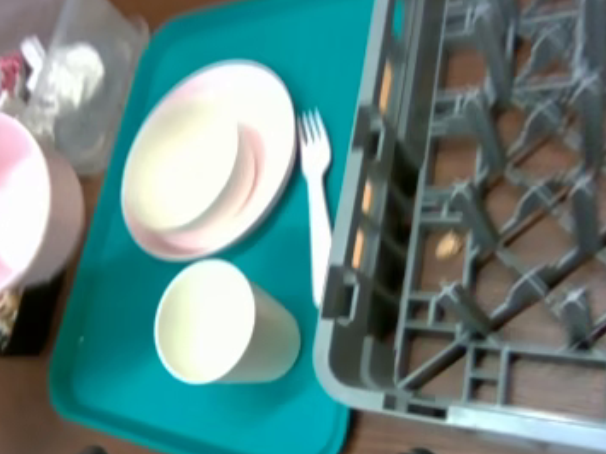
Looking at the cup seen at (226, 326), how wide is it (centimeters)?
9.3 cm or so.
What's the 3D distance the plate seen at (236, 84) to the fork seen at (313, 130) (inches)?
Somewhere around 3.6 in.
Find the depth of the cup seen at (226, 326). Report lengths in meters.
About 0.337 m from the camera.
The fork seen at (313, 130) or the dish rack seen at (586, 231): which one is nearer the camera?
the dish rack
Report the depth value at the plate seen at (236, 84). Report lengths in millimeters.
Roughly 485 mm.
